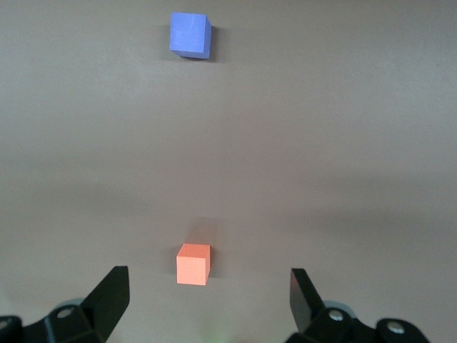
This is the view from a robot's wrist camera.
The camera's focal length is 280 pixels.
The hand-frame displacement from the fingertips to the purple block at (190, 34) is 54 mm left, 258 mm up and 338 mm forward.
The orange block at (193, 263) is at a depth of 569 mm.
Compared with the jaws, the orange block at (193, 263) is off to the left.
